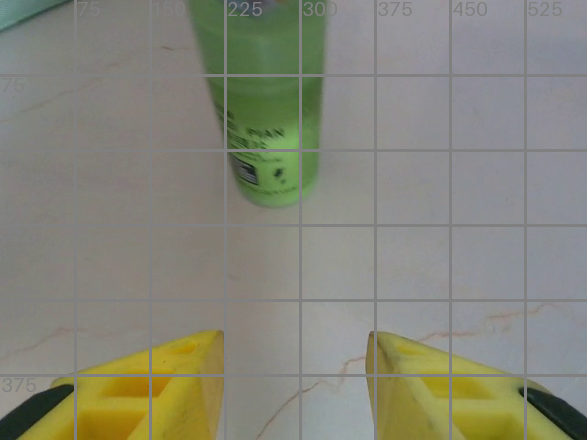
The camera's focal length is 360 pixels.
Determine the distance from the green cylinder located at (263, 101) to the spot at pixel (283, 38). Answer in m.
0.025 meters.
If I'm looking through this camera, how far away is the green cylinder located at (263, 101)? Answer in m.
0.133 meters.
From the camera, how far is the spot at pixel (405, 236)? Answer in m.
0.192 meters.
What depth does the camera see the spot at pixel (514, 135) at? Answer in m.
0.222 meters.
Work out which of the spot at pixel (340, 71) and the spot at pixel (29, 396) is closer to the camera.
The spot at pixel (29, 396).
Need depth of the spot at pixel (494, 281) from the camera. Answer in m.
0.179 meters.
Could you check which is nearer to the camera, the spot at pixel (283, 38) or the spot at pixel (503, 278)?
The spot at pixel (283, 38).
